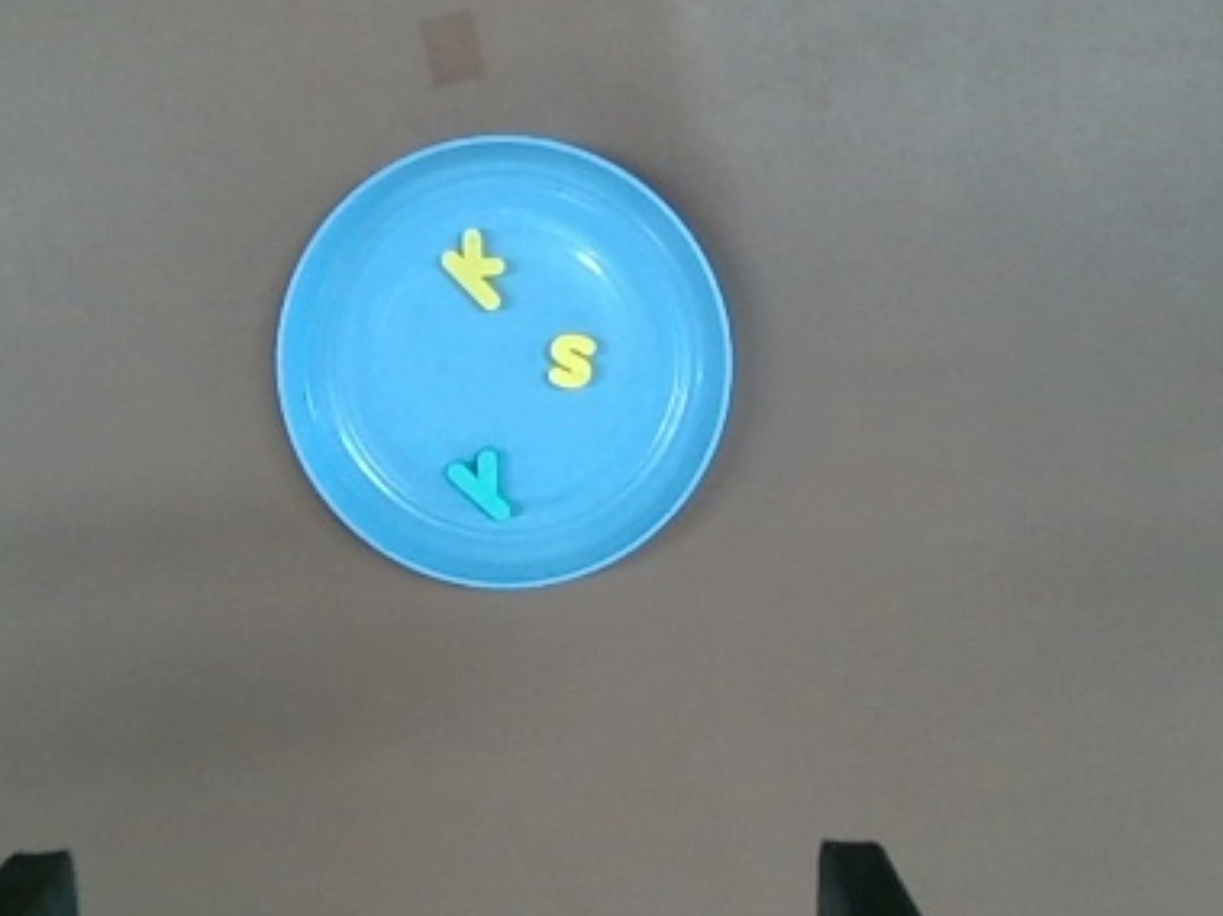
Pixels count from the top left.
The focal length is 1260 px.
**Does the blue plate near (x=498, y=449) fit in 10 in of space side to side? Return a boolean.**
true

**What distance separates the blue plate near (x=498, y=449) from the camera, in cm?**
Roughly 56.5 cm from the viewpoint.

